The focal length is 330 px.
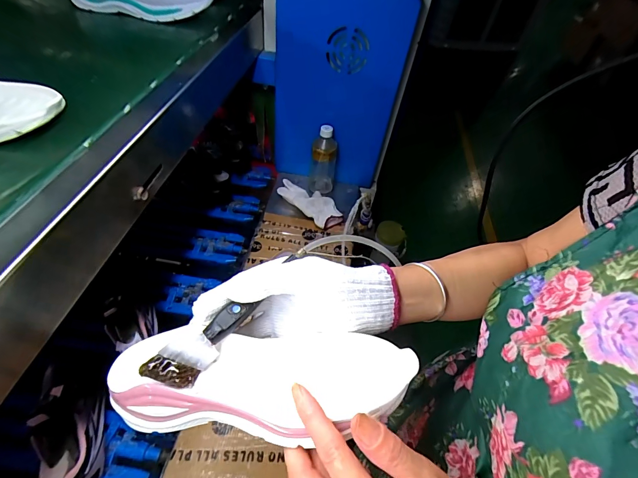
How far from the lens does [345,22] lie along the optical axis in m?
0.586

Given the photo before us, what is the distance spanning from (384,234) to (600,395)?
0.712m

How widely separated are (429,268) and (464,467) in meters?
0.172

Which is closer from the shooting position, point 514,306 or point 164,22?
point 514,306

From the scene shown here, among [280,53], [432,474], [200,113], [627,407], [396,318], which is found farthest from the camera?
[200,113]

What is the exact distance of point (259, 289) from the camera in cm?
28.1

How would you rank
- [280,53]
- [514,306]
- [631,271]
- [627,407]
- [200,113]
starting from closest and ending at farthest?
[627,407]
[631,271]
[514,306]
[280,53]
[200,113]

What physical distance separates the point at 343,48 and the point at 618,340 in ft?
2.134

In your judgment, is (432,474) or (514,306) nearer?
(432,474)

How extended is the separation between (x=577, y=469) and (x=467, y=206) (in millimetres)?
2106

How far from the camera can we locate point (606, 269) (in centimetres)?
18.2

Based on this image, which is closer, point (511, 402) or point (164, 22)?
point (511, 402)

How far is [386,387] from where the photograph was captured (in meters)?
0.255

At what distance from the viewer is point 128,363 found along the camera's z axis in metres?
0.257

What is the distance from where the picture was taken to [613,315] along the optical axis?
169 millimetres

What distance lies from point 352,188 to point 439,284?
0.638 m

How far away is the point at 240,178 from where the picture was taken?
0.929 metres

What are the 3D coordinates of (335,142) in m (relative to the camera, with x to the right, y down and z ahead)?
(0.042, -0.242, 0.819)

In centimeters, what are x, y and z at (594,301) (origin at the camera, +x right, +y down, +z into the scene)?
(15.2, 3.4, 18.0)

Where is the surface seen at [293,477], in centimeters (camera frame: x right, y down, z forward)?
(-1.6, 15.1, 20.7)

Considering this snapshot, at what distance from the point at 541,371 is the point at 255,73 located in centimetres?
73.7

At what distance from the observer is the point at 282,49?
2.144 ft

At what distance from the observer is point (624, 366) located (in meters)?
0.155
